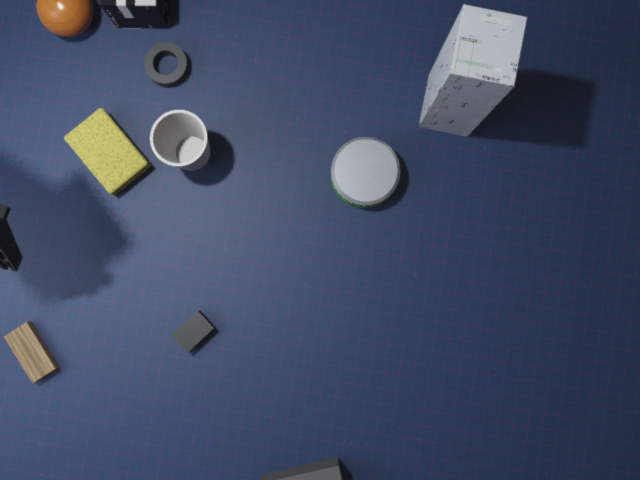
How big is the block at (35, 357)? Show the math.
True span ≈ 6.8 cm
Edges: (17, 328), (46, 375)
Apparent span = √((46 - 17)² + (375 - 328)²) = 55 px
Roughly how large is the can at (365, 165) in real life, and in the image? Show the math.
True span ≈ 8.6 cm
Edges: (365, 137), (365, 207)
Apparent span = 207 - 137 = 70 px
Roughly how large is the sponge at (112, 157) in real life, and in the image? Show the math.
True span ≈ 9.6 cm
Edges: (83, 122), (133, 182)
Apparent span = √((133 - 83)² + (182 - 122)²) = 78 px
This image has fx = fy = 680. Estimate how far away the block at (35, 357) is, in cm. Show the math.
Depth = focal length × true span / apparent span = 680 × 6.8 / 55 = 84.1 cm
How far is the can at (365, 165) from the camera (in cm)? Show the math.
Depth = focal length × true span / apparent span = 680 × 8.6 / 70 = 83.5 cm
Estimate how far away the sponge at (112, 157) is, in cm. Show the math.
Depth = focal length × true span / apparent span = 680 × 9.6 / 78 = 83.7 cm
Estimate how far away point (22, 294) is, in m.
0.860
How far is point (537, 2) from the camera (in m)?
0.888
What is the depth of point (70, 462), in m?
0.844
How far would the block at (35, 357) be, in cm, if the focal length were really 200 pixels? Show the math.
Depth = focal length × true span / apparent span = 200 × 6.8 / 55 = 24.7 cm
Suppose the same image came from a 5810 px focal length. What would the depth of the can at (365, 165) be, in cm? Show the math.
Depth = focal length × true span / apparent span = 5810 × 8.6 / 70 = 713.8 cm
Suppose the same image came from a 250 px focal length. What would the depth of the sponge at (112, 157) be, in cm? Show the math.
Depth = focal length × true span / apparent span = 250 × 9.6 / 78 = 30.8 cm
